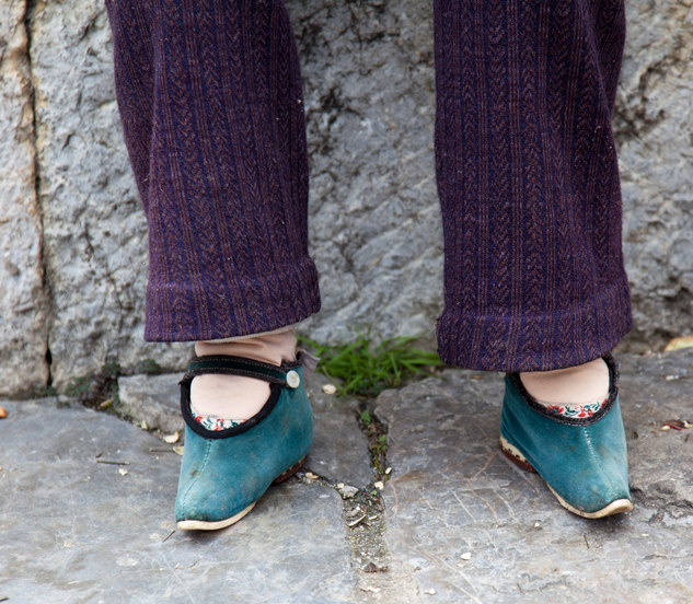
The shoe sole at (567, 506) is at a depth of 0.782 m.
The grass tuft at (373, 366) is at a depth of 1.070 m.
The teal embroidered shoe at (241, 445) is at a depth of 0.800 m.
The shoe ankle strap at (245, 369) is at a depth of 0.816 m.
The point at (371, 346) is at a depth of 1.101 m.
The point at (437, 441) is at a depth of 0.903 m.
